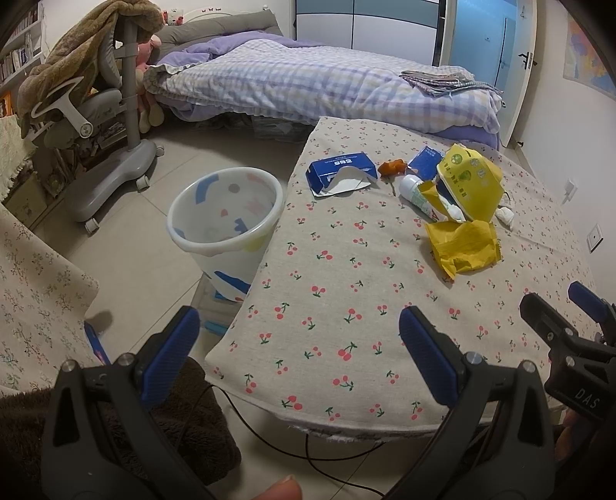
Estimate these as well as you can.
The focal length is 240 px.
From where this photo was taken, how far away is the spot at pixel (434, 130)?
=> 471 mm
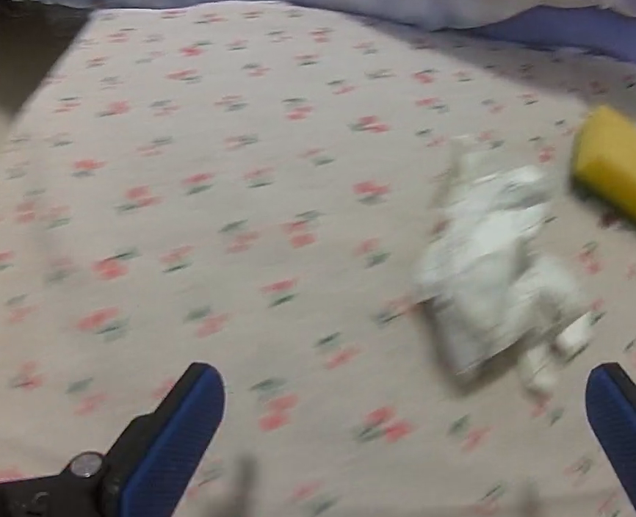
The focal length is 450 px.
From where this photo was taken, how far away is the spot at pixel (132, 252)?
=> 189 mm
